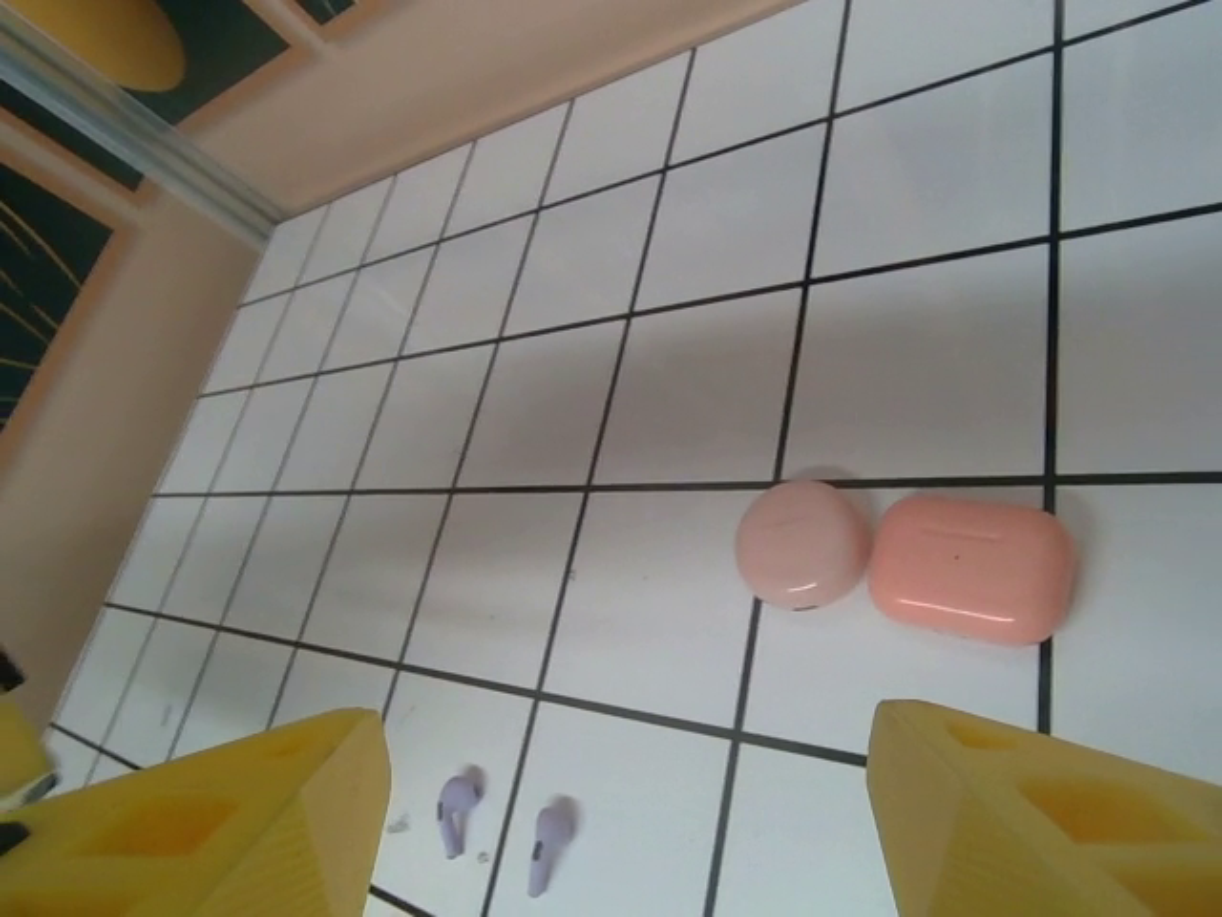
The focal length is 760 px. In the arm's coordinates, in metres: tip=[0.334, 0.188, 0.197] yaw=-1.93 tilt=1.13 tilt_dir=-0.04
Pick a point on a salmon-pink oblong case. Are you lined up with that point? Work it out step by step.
Salmon-pink oblong case: pixel (970, 566)
Where the gripper would land, going straight down: (974, 856)
Gap right in the picture ≈ 0.024 m
Gap up in the picture ≈ 0.078 m
Picture right, in the arm's axes = (cos(yaw), sin(yaw)) = (cos(-1.93), sin(-1.93)) = (-0.352, -0.936)
Picture up, in the arm's axes = (-sin(yaw), cos(yaw)) = (0.936, -0.352)
Move = gap right · picture right + gap up · picture up = 0.024 · (-0.352, -0.936) + 0.078 · (0.936, -0.352) = (0.065, -0.050) m
Target = tip + move = (0.334, 0.188) + (0.065, -0.050) = (0.399, 0.138) m
Length of the move = √(0.065² + (-0.050)²) = 0.082 m
Lined up (within 0.02 m)? 0.082 ≥ 0.02, so no
